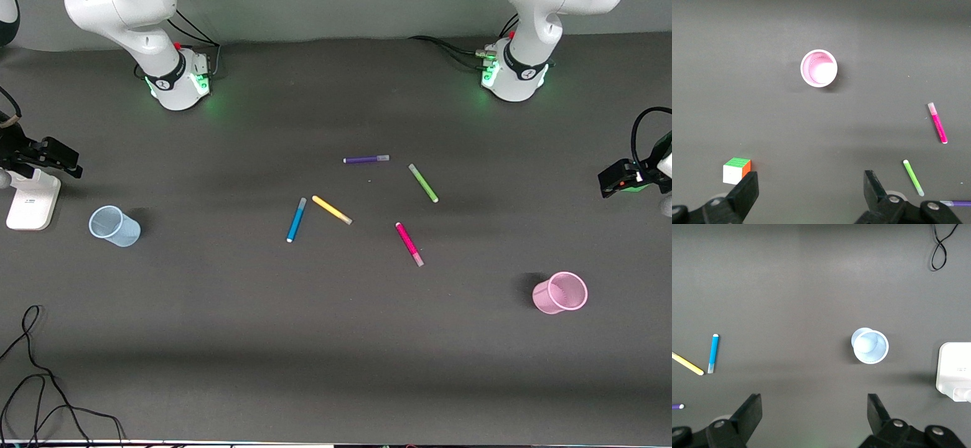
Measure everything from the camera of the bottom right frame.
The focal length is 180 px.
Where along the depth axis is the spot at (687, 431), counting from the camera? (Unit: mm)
98
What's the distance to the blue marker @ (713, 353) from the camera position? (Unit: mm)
579
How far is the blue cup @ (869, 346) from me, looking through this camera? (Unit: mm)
554
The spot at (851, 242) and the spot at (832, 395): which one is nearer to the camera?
spot at (851, 242)
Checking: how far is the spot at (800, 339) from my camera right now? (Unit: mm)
571
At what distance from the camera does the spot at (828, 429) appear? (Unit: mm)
625
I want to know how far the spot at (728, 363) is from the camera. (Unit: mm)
592
